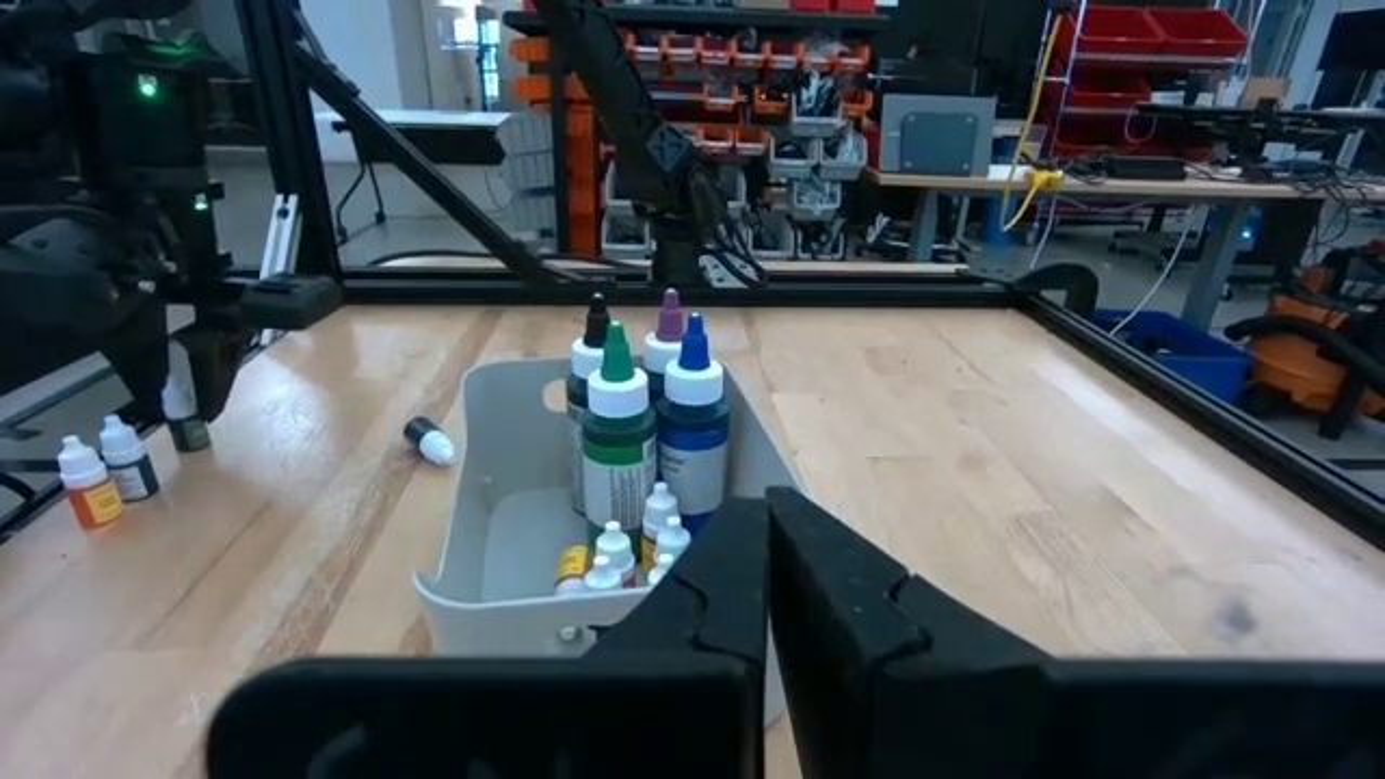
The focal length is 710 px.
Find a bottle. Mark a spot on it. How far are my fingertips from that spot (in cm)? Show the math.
Where the fingertips would meet: pixel (765, 509), depth: about 10.9 cm
Bottle: pixel (122, 446), depth: about 37.5 cm
Ahead = object depth - fingertip depth = 37.5 - 10.9 = 26.6 cm
Right of the fingertips: about -31.8 cm
Down from the fingertips: about 1.3 cm
Distance = sqrt(ahead^2 + right^2 + down^2) = sqrt(26.6^2 + (-31.8)^2 + 1.3^2) = 41.5 cm
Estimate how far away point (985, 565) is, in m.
0.359
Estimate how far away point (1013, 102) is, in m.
3.200
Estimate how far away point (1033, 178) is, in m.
2.025
